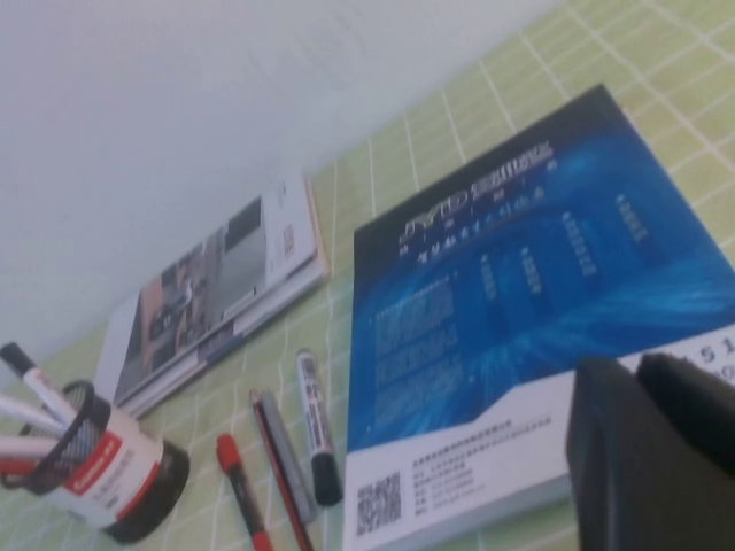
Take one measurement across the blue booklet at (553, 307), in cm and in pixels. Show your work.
Actual size ≈ 20.9 cm
Endpoints: (348, 431), (699, 221)
Size in pixels = √((699 - 348)² + (431 - 221)²) = 409 px
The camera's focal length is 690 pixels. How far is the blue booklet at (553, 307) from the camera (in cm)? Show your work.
Distance = focal length × actual size / size in pixels = 690 × 20.9 / 409 = 35.3 cm
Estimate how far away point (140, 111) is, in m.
0.720
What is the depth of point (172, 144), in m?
0.741
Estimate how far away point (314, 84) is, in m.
0.702
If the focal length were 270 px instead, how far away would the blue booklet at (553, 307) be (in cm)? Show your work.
Distance = focal length × actual size / size in pixels = 270 × 20.9 / 409 = 13.8 cm
